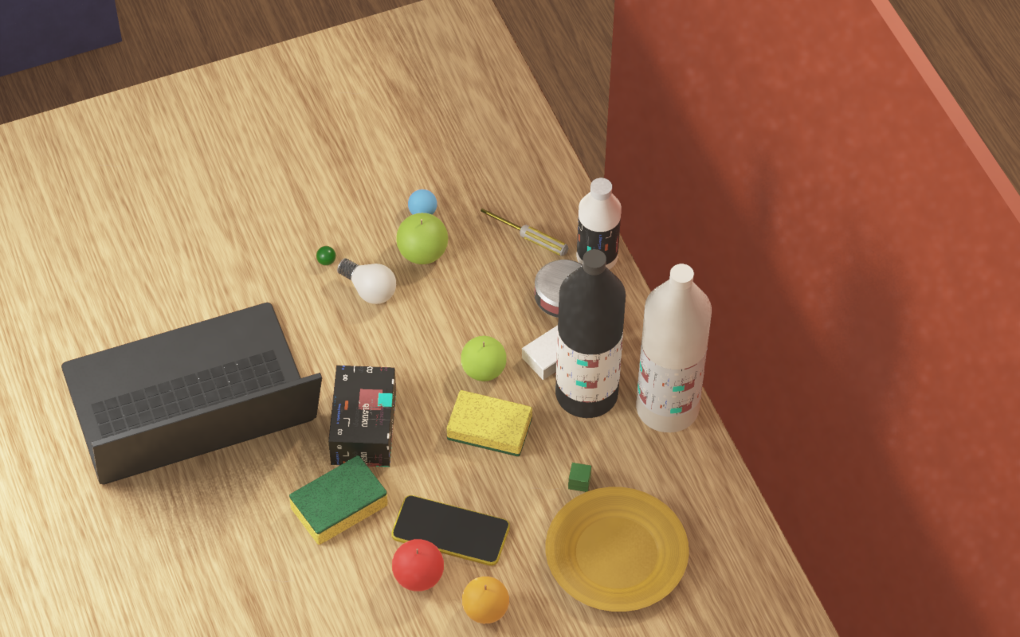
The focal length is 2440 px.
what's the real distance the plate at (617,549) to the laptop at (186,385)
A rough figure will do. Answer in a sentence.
A straight line from the plate at (617,549) to the laptop at (186,385) would be 0.6 m long.
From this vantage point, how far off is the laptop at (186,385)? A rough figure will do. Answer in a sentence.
Along the camera's viewing axis, the laptop at (186,385) is 3.4 m out.
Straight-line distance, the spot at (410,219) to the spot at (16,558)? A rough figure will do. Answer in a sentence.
Between the spot at (410,219) and the spot at (16,558), the distance is 0.7 m.
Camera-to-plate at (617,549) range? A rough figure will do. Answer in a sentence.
The estimated depth of the plate at (617,549) from the camera is 3.3 m.
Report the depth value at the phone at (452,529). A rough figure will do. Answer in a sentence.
Judging by eye, the phone at (452,529) is 3.3 m from the camera.
